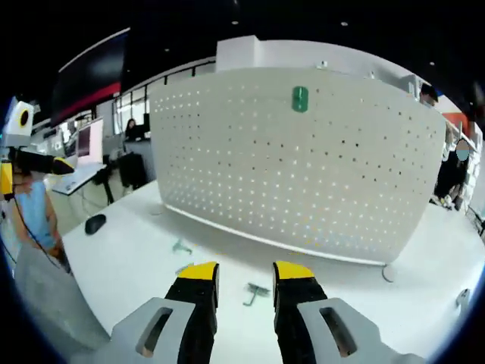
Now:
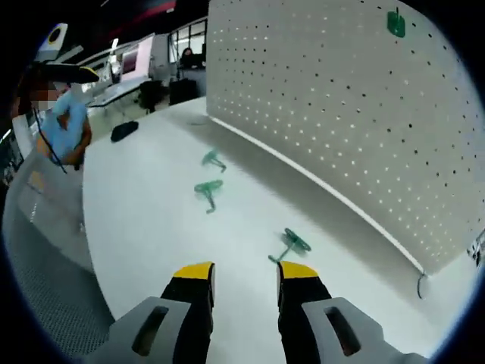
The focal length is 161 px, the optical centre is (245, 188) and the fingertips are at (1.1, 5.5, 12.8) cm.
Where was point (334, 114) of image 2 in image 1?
[274, 183]
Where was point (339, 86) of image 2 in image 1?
[270, 158]
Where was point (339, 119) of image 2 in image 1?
[278, 186]
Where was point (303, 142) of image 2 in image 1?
[253, 211]
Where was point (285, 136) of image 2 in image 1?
[239, 209]
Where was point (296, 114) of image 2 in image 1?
[244, 190]
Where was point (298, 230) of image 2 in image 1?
[258, 282]
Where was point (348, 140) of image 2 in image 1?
[288, 200]
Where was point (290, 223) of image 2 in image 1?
[252, 278]
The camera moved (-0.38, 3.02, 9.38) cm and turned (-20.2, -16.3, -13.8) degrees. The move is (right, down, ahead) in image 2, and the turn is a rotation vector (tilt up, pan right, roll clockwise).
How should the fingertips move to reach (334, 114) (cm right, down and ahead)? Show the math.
Same point in image 1: (274, 183)
Lens distortion: too large to triangulate
Depth ≈ 19.2 cm
Right of the camera ≈ 13.1 cm
Down from the camera ≈ -10.8 cm
Offset = (right, down, depth) - fingertips = (13.1, -10.8, 19.2) - (1.1, 5.5, 12.8) = (12.0, -16.3, 6.4) cm
Would closing now pinch that exact spot? no
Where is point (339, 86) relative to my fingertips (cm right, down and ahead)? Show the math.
Same point in image 1: (270, 158)
Lens distortion: too large to triangulate
Depth ≈ 16.2 cm
Right of the camera ≈ 13.0 cm
Down from the camera ≈ -14.2 cm
Offset = (right, down, depth) - fingertips = (13.0, -14.2, 16.2) - (1.1, 5.5, 12.8) = (11.9, -19.7, 3.4) cm
Would closing now pinch that exact spot? no
